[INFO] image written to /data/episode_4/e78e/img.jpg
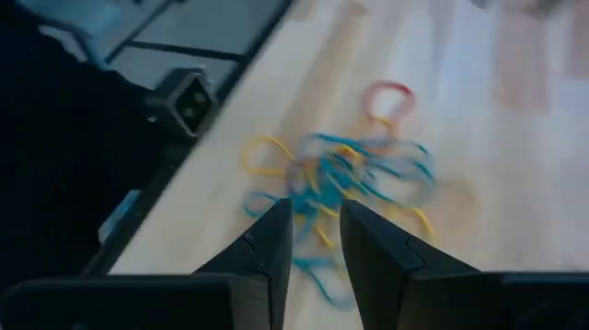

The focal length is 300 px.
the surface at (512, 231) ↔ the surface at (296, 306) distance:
14.6 cm
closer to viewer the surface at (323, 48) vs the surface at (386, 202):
The surface at (386, 202)
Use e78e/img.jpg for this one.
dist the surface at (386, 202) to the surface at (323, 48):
19.1 cm
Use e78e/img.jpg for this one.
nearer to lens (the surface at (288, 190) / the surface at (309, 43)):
The surface at (288, 190)
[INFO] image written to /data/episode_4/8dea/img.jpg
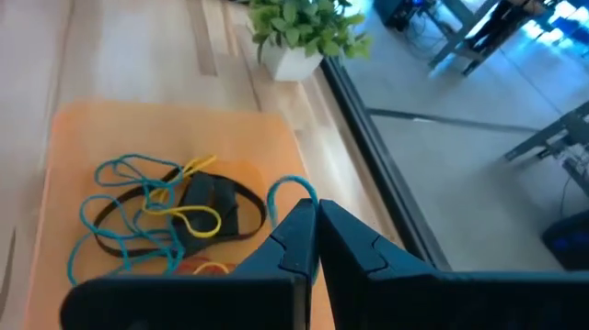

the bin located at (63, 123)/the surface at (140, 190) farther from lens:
The surface at (140, 190)
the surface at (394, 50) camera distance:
297.5 cm
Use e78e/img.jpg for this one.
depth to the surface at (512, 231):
19.1 cm
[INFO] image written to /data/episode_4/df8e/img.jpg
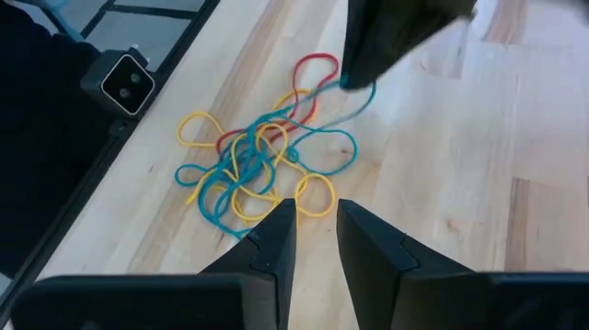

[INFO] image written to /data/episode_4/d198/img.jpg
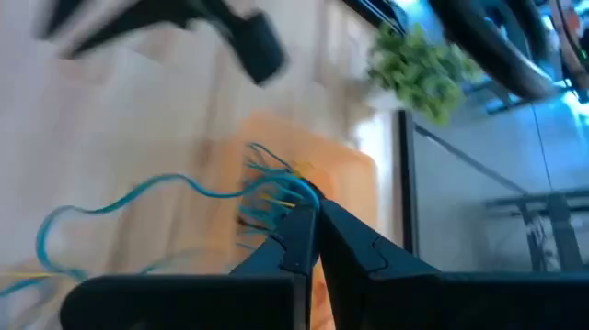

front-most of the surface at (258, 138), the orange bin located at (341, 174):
The surface at (258, 138)
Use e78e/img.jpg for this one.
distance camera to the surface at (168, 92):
23.6 cm
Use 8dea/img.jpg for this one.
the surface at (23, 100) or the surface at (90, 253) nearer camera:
The surface at (90, 253)
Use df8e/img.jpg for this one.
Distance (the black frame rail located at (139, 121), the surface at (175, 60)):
7.9 cm
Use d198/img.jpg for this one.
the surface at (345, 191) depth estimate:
43.2 cm
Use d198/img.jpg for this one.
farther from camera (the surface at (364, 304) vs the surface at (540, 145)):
The surface at (540, 145)
